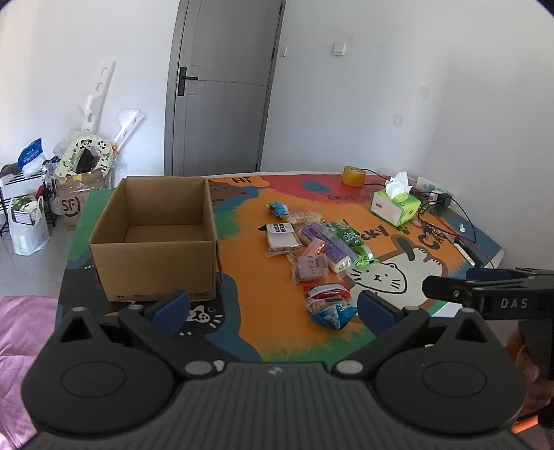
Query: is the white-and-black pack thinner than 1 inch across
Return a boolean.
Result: False
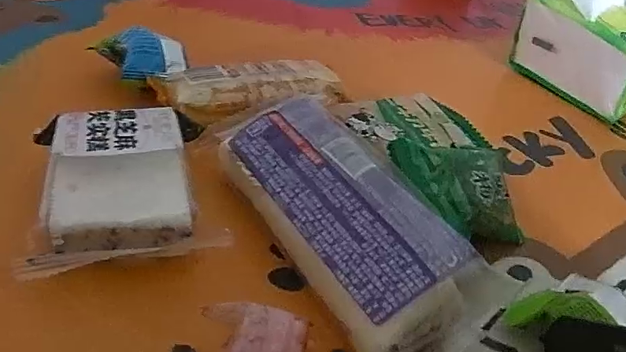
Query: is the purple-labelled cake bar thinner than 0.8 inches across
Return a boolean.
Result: False
